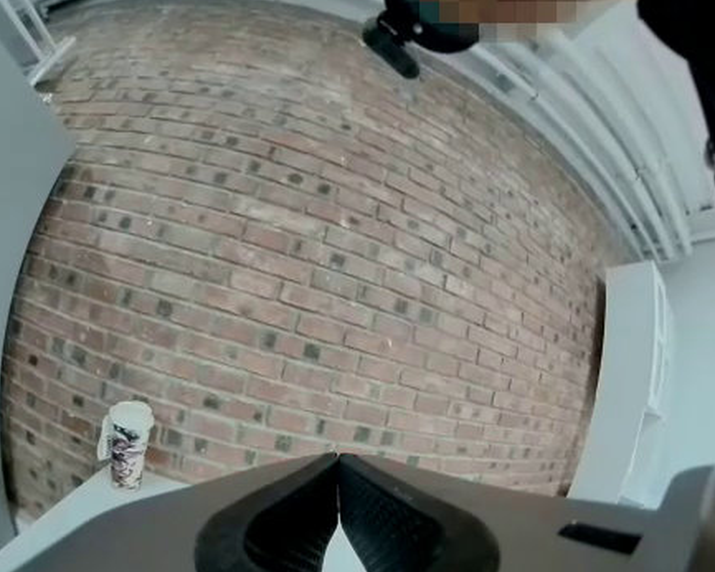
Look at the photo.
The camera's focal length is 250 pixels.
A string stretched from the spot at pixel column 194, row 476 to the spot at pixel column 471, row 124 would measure 1.464 meters.
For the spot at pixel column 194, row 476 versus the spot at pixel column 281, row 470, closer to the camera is the spot at pixel column 281, row 470.
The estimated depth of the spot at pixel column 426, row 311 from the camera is 0.671 meters.
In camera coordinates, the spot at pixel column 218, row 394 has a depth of 0.464 meters.
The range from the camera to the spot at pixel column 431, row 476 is 0.076 meters.
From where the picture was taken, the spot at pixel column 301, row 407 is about 0.516 meters away.
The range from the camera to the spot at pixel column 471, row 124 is 0.916 meters.
